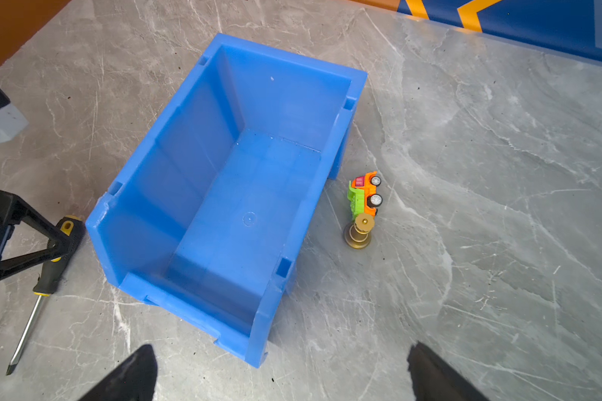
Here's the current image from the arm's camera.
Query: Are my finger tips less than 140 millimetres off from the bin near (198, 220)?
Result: No
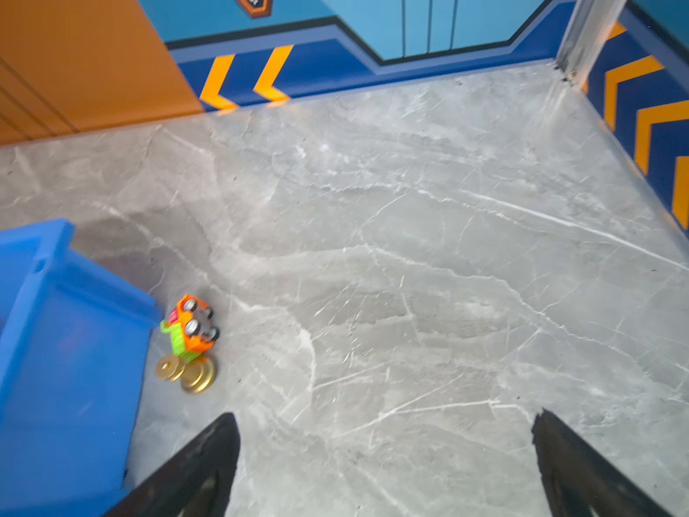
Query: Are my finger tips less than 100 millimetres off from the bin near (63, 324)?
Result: No
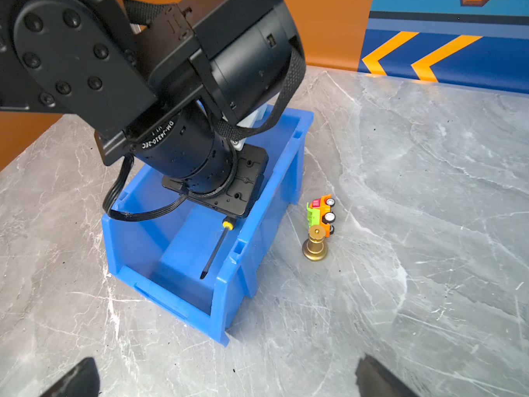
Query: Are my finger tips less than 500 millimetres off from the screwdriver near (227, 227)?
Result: Yes
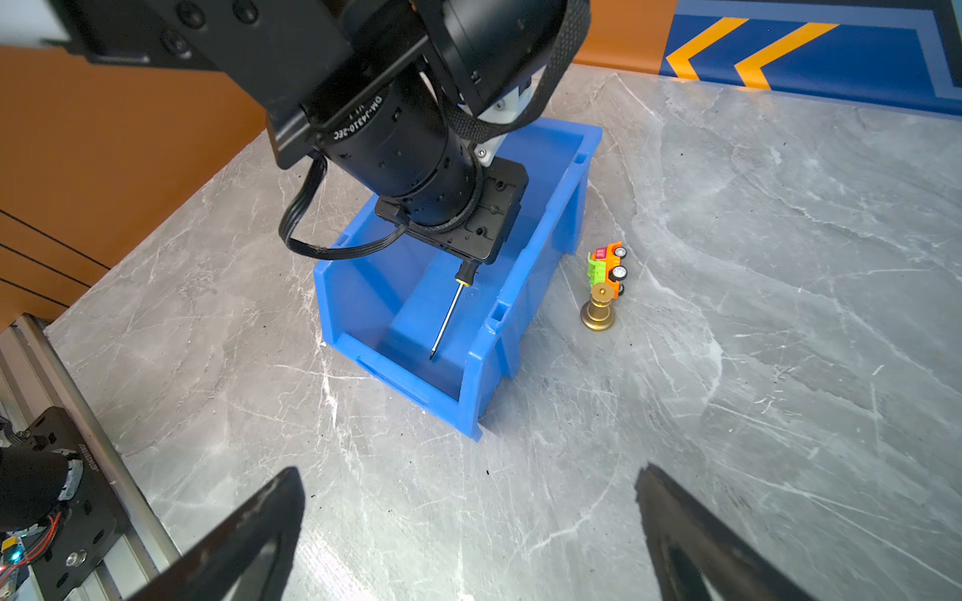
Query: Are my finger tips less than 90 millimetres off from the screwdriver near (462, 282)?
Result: No
